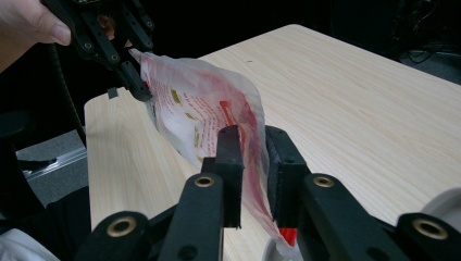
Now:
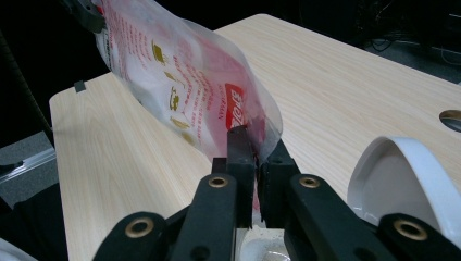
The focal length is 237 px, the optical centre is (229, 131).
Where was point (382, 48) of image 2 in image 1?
[419, 60]
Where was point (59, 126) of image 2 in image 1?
[91, 129]
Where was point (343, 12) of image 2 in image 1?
[377, 22]
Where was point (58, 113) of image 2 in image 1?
[91, 117]
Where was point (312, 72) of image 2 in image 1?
[348, 87]
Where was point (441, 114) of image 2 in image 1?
out of view
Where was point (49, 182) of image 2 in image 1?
[78, 180]
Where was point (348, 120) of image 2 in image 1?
[389, 142]
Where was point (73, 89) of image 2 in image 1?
[106, 95]
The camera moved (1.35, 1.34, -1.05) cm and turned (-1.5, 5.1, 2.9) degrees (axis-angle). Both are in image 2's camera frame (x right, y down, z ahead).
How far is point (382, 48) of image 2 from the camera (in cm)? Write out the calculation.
Match in image 1: (419, 60)
Lens distortion: small
Without the rotation = (419, 60) rotated by (1.5, -5.1, -2.9) degrees = (384, 49)
Parallax in x = 384 − 382 = 2 px, too small to triangulate
Depth ≈ 155.7 cm
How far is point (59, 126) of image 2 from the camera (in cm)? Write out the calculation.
Match in image 1: (91, 129)
Lens distortion: small
Without the rotation = (91, 129) rotated by (1.5, -5.1, -2.9) degrees = (61, 130)
Parallax in y = 130 − 126 = 4 px, too small to triangulate
Depth ≈ 43.5 cm
